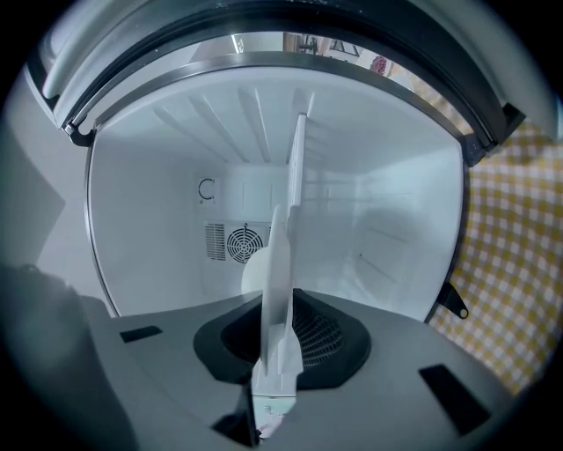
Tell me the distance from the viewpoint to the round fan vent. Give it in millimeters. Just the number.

278

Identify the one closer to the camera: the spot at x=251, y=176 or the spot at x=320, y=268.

spot at x=251, y=176

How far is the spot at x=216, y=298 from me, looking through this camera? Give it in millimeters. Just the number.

311

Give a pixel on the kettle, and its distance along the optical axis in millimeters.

No kettle in this image.

